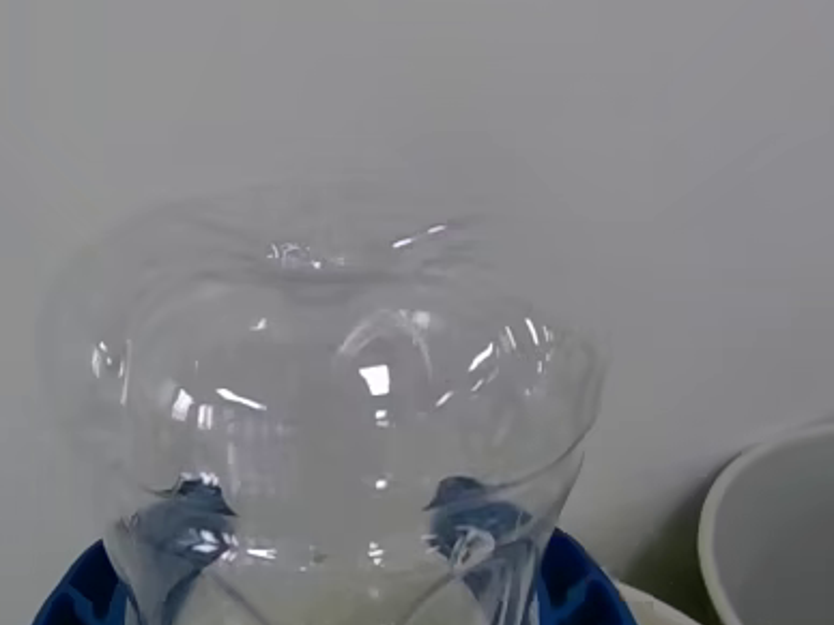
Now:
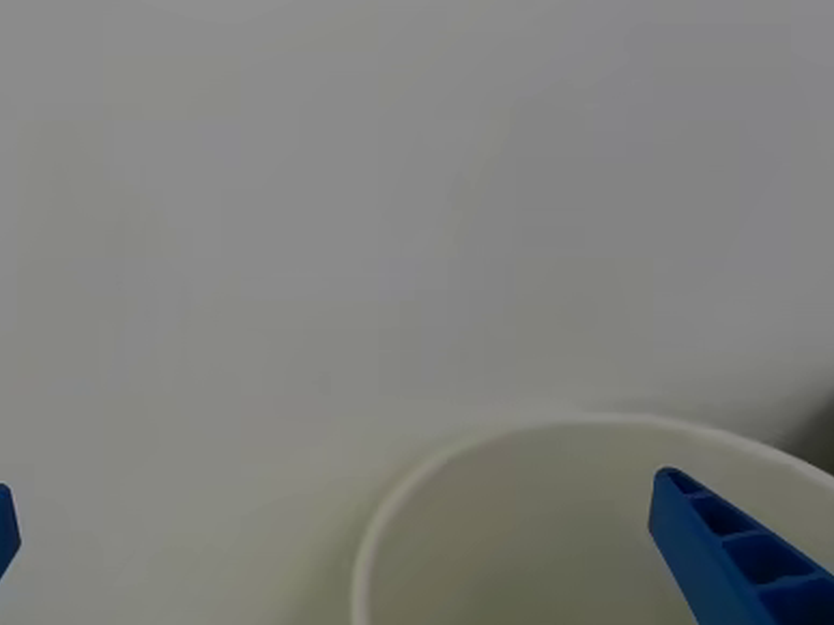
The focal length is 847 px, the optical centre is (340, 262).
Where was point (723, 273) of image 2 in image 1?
[562, 408]
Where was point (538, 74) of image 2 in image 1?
[346, 269]
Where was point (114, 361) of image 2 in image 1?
out of view
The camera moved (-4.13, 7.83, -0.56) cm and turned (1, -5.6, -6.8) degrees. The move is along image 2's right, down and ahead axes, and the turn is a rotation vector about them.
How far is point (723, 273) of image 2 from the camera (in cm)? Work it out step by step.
Same point in image 1: (562, 408)
Lens distortion: small
Corrected for the turn = (562, 408) rotated by (-1, 5.6, 6.8) degrees = (633, 459)
Disparity in y = 459 - 273 = 186 px
Pixels from centre = 459 - 262 = 197 px
Depth = (focal length × move down - pixels from centre × move ahead) / disparity = (847 × 7.83 - 197 × (-0.56)) / 186 = (6632.01 - (-110.32)) / 186 = 6742.33 / 186 = 36.2 cm
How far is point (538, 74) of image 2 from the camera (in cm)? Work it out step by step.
Same point in image 1: (346, 269)
Lens distortion: small
Corrected for the turn = (346, 269) rotated by (-1, 5.6, 6.8) degrees = (427, 289)
Disparity in y = 289 - 74 = 215 px
Pixels from centre = 289 - 262 = 27 px
Depth = (focal length × move down - pixels from centre × move ahead) / disparity = (847 × 7.83 - 27 × (-0.56)) / 215 = (6632.01 - (-15.12)) / 215 = 6647.13 / 215 = 30.9 cm
